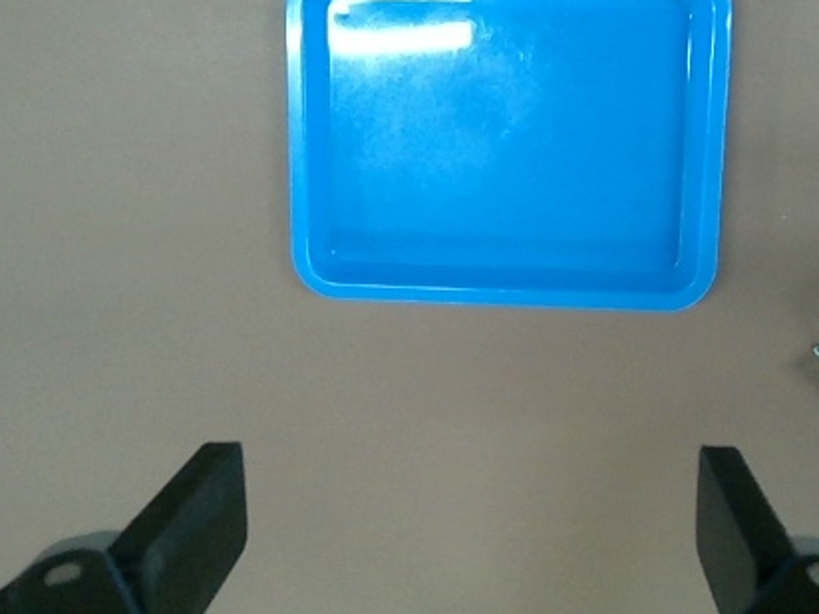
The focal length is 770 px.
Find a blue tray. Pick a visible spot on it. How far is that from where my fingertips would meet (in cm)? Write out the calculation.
Where the fingertips would meet: pixel (470, 488), depth ≈ 16.4 cm
Blue tray: pixel (509, 287), depth ≈ 61.2 cm
Ahead = object depth − fingertip depth = 61.2 − 16.4 = 44.8 cm
Right of the fingertips ≈ 0.3 cm
Down from the fingertips ≈ 0.9 cm
Total distance = √(ahead² + right² + down²) = √(44.8² + 0.3² + 0.9²) = 44.8 cm
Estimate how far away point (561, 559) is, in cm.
67.0
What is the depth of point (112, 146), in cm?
63.2
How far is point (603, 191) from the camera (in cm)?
61.9
